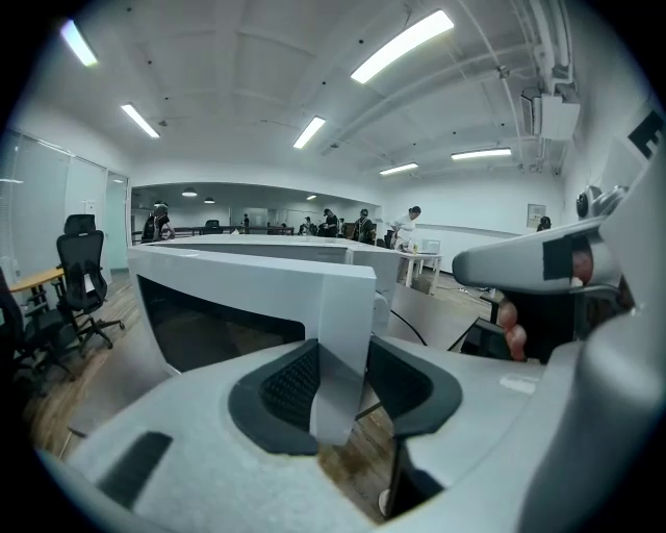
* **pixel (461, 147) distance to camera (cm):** 256.0
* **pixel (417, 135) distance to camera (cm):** 275.9
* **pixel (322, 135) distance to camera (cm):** 324.5
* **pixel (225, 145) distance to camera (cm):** 291.0
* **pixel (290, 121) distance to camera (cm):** 273.6
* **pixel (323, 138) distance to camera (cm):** 344.3
